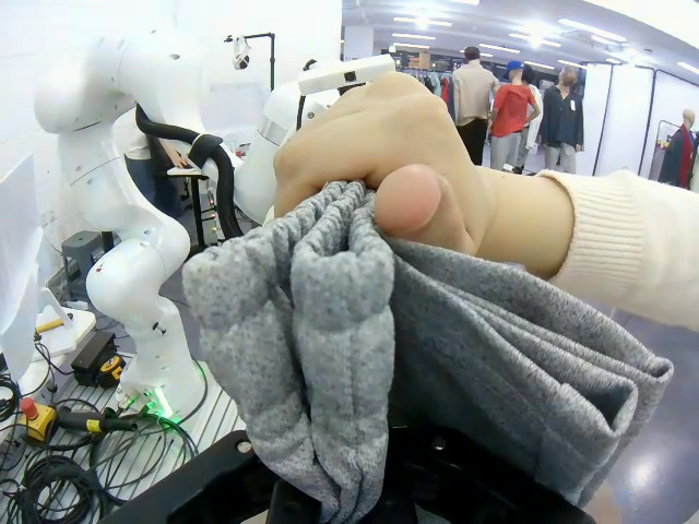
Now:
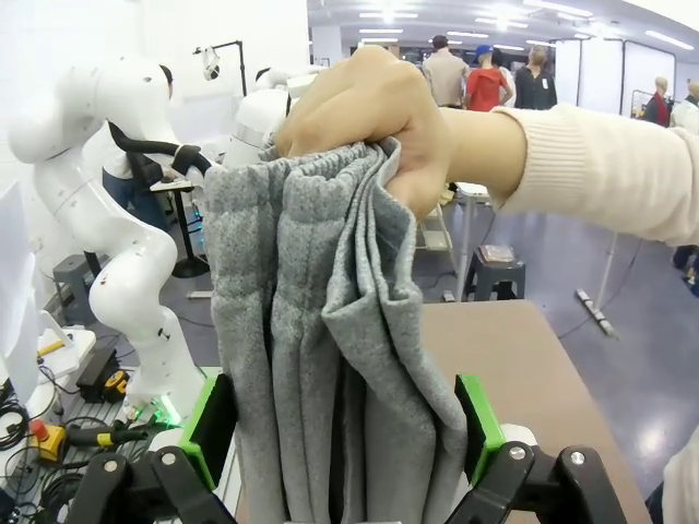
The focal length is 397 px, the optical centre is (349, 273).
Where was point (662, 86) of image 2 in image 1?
[689, 119]
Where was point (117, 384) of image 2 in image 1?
[112, 370]
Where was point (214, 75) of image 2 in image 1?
[243, 65]
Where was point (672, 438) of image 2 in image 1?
[663, 476]
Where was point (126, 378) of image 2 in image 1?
[122, 364]
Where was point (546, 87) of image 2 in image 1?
[574, 109]
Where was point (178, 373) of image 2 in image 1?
[174, 367]
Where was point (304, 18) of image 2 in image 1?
[338, 16]
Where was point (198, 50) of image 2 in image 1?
[229, 38]
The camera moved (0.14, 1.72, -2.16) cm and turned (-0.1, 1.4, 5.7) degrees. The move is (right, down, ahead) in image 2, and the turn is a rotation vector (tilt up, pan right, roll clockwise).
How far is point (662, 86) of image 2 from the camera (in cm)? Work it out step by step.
Match in image 1: (689, 119)
Lens distortion: too large to triangulate
Depth ≈ 266.8 cm
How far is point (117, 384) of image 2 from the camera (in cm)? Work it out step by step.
Match in image 1: (112, 370)
Lens distortion: too large to triangulate
Depth ≈ 81.7 cm
